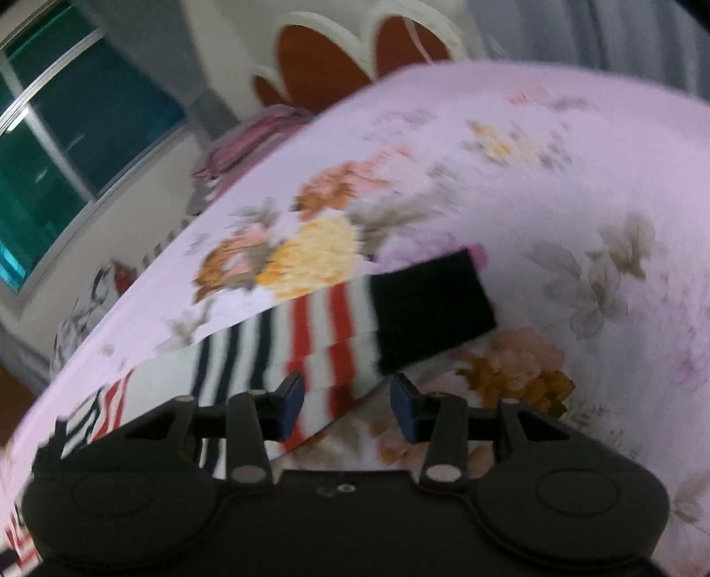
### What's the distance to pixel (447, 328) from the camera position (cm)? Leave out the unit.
20.4

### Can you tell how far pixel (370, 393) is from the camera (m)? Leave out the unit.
0.201

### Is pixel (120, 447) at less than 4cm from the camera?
No

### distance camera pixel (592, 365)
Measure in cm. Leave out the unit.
14.5

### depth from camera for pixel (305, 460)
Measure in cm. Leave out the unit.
18.9

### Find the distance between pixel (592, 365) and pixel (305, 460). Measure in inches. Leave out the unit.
7.1

